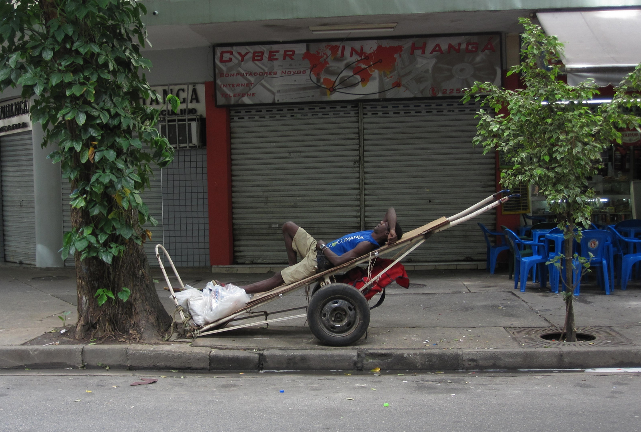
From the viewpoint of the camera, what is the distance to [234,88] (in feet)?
34.8

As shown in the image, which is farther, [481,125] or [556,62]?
[556,62]

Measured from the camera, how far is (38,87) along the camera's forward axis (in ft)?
18.3

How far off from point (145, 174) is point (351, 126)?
5091 mm

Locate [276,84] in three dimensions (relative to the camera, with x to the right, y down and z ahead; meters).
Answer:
(-0.82, -2.43, 10.53)

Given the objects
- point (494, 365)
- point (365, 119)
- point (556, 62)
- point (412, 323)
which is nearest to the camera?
point (494, 365)

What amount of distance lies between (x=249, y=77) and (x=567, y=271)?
6770mm

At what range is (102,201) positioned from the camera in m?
5.94

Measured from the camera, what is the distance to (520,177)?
5.74 meters

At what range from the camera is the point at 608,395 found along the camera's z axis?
466 cm

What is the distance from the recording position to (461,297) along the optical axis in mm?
8258

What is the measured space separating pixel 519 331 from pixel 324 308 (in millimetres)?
2274

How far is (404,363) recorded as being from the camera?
565cm

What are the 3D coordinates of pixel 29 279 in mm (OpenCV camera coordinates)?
(-5454, 1180, 10664)

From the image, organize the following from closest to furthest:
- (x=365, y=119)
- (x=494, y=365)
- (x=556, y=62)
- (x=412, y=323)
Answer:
(x=494, y=365)
(x=412, y=323)
(x=556, y=62)
(x=365, y=119)

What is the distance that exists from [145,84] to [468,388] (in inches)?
181

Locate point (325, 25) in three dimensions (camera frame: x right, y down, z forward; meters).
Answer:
(0.08, -3.22, 9.63)

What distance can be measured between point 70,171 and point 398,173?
6.25 m

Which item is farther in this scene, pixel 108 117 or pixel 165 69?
pixel 165 69

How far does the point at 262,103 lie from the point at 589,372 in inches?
287

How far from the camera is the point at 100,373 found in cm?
567

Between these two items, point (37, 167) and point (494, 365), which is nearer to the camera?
point (494, 365)

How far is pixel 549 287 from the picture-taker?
870 cm
